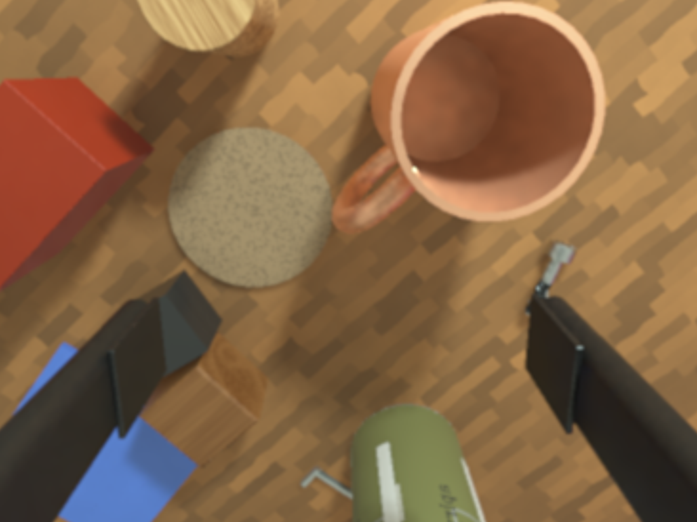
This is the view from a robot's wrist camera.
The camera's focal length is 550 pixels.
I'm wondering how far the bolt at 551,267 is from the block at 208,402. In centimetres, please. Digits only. 19.2
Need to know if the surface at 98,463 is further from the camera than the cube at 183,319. yes
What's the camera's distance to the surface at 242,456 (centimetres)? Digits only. 34.4
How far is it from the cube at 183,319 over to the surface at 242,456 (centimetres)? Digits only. 11.6
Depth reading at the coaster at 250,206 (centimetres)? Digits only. 28.8
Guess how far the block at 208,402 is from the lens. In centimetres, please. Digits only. 28.1
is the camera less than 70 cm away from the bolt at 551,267 yes
